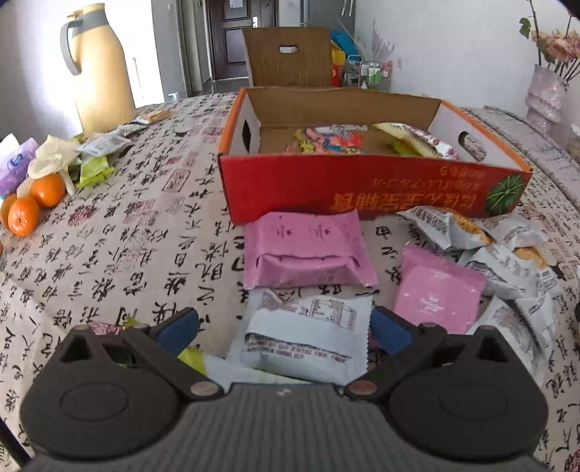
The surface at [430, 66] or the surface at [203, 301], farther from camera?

the surface at [430, 66]

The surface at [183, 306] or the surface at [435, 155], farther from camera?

the surface at [435, 155]

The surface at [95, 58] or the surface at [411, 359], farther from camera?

the surface at [95, 58]

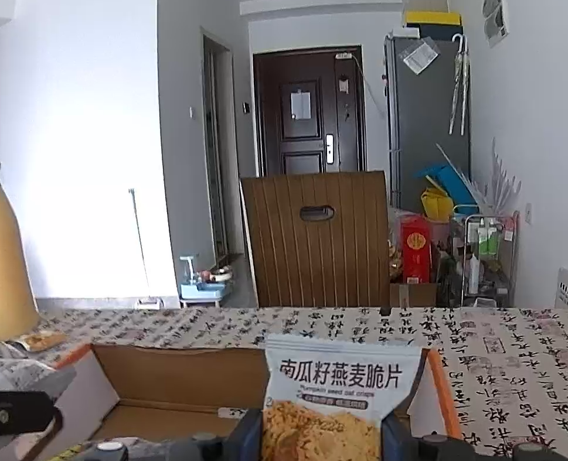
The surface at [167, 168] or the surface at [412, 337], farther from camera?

the surface at [167, 168]

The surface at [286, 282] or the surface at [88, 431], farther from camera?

the surface at [286, 282]

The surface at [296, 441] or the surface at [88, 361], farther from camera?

the surface at [88, 361]

